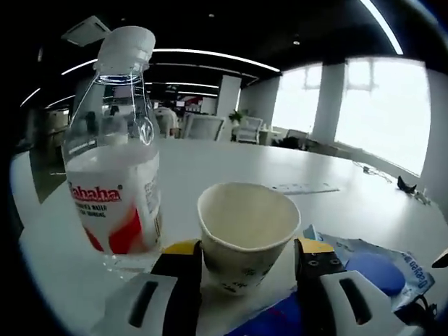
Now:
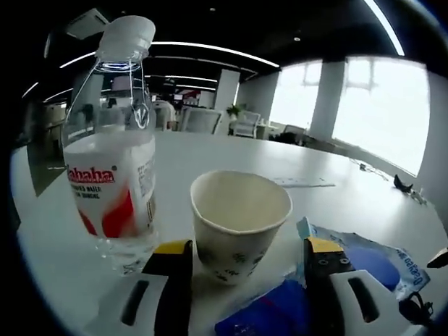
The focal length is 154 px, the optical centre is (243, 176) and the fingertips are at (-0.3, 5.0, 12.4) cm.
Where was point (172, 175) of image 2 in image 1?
[177, 183]
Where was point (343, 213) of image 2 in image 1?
[348, 218]
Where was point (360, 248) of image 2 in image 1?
[366, 254]
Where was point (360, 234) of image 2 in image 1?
[366, 240]
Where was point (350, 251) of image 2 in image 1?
[354, 257]
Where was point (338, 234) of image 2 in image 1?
[344, 241]
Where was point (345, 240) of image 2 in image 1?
[351, 247]
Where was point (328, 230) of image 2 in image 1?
[335, 237]
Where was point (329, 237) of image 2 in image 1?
[335, 244]
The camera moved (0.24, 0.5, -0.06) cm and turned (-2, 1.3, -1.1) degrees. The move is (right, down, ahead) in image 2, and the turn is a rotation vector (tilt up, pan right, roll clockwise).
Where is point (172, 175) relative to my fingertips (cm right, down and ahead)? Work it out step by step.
Match in image 1: (177, 183)
Lens distortion: small
Corrected for the turn = (177, 183) rotated by (2, -1.3, 1.1) degrees = (173, 176)
Parallax in x = 173 - 172 = 1 px, too small to triangulate
Estimated depth ~ 27.6 cm
Right of the camera ~ -13.8 cm
Down from the camera ~ -0.1 cm
From the fingertips = (right, down, depth) - fingertips = (-13.8, -0.1, 27.6) - (-0.3, 5.0, 12.4) = (-13.5, -5.1, 15.2) cm
Is that point where the fingertips would close? no
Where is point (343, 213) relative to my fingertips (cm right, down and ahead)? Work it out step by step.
Match in image 1: (348, 218)
Lens distortion: too large to triangulate
Estimated depth ~ 25.2 cm
Right of the camera ~ 19.9 cm
Down from the camera ~ 7.5 cm
From the fingertips = (right, down, depth) - fingertips = (19.9, 7.5, 25.2) - (-0.3, 5.0, 12.4) = (20.2, 2.5, 12.8) cm
Is that point where the fingertips would close? no
